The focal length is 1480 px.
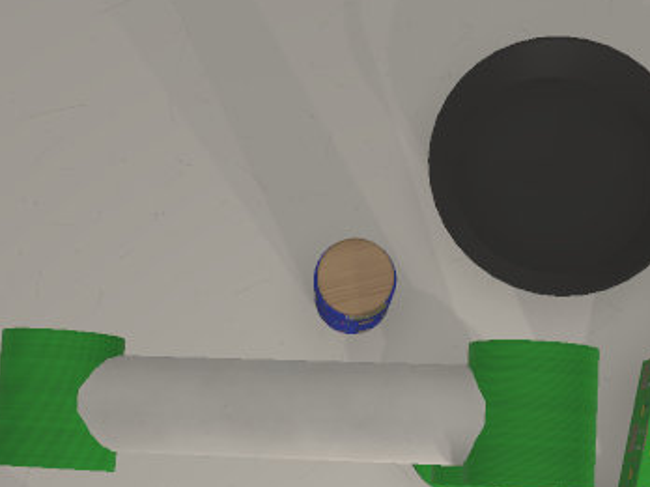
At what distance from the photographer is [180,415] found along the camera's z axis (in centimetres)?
88.2

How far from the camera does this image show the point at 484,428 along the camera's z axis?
0.843 metres

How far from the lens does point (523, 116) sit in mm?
1383

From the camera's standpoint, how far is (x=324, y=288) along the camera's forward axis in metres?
1.213

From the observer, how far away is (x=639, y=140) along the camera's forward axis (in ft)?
4.526

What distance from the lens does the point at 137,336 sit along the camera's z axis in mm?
1354

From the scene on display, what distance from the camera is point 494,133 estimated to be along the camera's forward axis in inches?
54.34

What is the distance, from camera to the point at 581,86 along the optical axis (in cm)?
138.8
